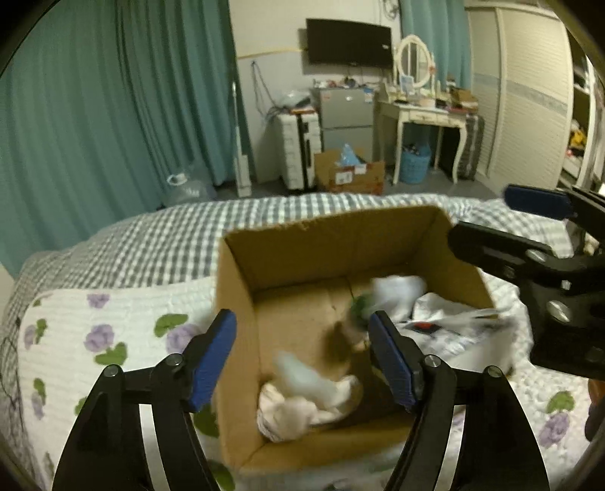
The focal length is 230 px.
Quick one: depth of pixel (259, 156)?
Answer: 181.4 centimetres.
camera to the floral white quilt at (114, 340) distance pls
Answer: 19.6 centimetres.
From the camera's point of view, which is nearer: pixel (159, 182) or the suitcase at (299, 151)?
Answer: The suitcase at (299, 151).
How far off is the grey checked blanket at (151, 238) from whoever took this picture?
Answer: 34.2 centimetres.
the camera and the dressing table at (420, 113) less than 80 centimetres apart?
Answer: No.
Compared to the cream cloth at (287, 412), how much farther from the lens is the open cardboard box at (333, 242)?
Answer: 6.3 centimetres.
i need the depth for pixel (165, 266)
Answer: 29.6 centimetres.
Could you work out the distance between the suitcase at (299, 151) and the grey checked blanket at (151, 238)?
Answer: 133.0 centimetres.
